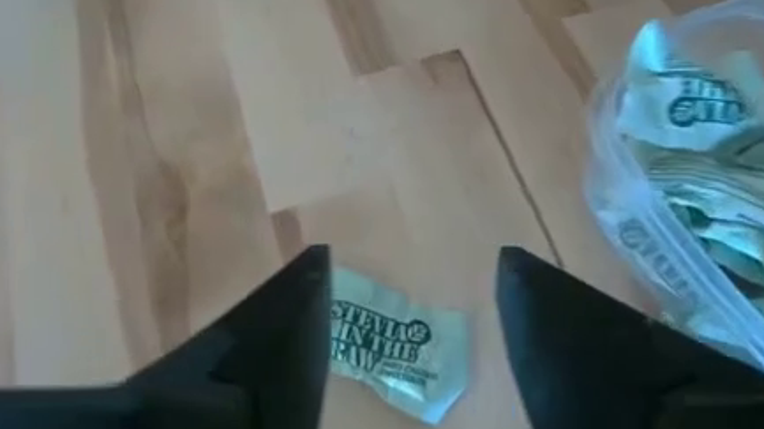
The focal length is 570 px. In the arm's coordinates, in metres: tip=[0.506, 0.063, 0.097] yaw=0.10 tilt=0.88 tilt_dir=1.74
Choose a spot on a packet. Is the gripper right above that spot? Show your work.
Packet: pixel (397, 341)
Where the gripper would land: (420, 358)
Gap right in the image ~ -0.007 m
Gap up in the image ~ 0.005 m
Image right, in the arm's axes = (cos(yaw), sin(yaw)) = (cos(0.10), sin(0.10)) = (0.995, 0.100)
Image up, in the arm's axes = (-sin(yaw), cos(yaw)) = (-0.100, 0.995)
Move = gap right * image right + gap up * image up = -0.007 * (0.995, 0.100) + 0.005 * (-0.100, 0.995) = (-0.007, 0.004) m
Target = tip + move = (0.506, 0.063) + (-0.007, 0.004) = (0.499, 0.067) m
Length of the move = sqrt((-0.007)**2 + 0.004**2) = 0.008 m
Lined up (within 0.02 m)? 0.008 < 0.02, so yes
